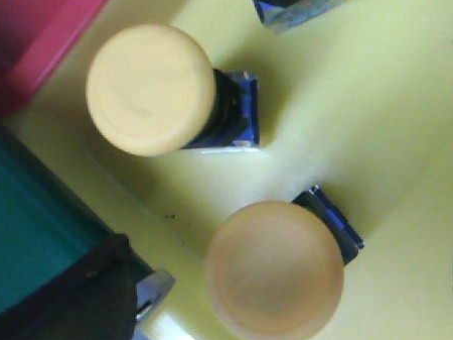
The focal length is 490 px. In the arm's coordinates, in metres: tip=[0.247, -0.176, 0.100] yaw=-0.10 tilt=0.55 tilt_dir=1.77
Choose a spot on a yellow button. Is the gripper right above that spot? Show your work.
Yellow button: pixel (150, 77)
Spot straight below the gripper: (311, 261)
Error right in the picture ≈ -0.044 m
Error up in the picture ≈ 0.052 m
Picture right, in the arm's axes = (cos(yaw), sin(yaw)) = (cos(-0.10), sin(-0.10)) = (0.995, -0.100)
Picture up, in the arm's axes = (-sin(yaw), cos(yaw)) = (0.100, 0.995)
Move = error right × picture right + error up × picture up = -0.044 × (0.995, -0.100) + 0.052 × (0.100, 0.995) = (-0.039, 0.056) m
New position = tip + move = (0.247, -0.176) + (-0.039, 0.056) = (0.208, -0.120) m
Distance to move = √((-0.039)² + 0.056²) = 0.068 m
Lined up (within 0.02 m)? 0.068 ≥ 0.02, so no
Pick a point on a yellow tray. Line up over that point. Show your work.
Yellow tray: pixel (444, 101)
Spot straight below the gripper: (311, 261)
Error right in the picture ≈ 0.044 m
Error up in the picture ≈ 0.056 m
Picture right, in the arm's axes = (cos(yaw), sin(yaw)) = (cos(-0.10), sin(-0.10)) = (0.995, -0.100)
Picture up, in the arm's axes = (-sin(yaw), cos(yaw)) = (0.100, 0.995)
Move = error right × picture right + error up × picture up = 0.044 × (0.995, -0.100) + 0.056 × (0.100, 0.995) = (0.049, 0.051) m
New position = tip + move = (0.247, -0.176) + (0.049, 0.051) = (0.296, -0.125) m
Distance to move = √(0.049² + 0.051²) = 0.071 m
Lined up to begin with (within 0.02 m)? 0.071 ≥ 0.02, so no
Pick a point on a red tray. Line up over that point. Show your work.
Red tray: pixel (27, 18)
Spot straight below the gripper: (311, 261)
Error right in the picture ≈ -0.142 m
Error up in the picture ≈ 0.104 m
Picture right, in the arm's axes = (cos(yaw), sin(yaw)) = (cos(-0.10), sin(-0.10)) = (0.995, -0.100)
Picture up, in the arm's axes = (-sin(yaw), cos(yaw)) = (0.100, 0.995)
Move = error right × picture right + error up × picture up = -0.142 × (0.995, -0.100) + 0.104 × (0.100, 0.995) = (-0.131, 0.118) m
New position = tip + move = (0.247, -0.176) + (-0.131, 0.118) = (0.116, -0.058) m
Distance to move = √((-0.131)² + 0.118²) = 0.176 m
Lined up to begin with (within 0.02 m)? 0.176 ≥ 0.02, so no
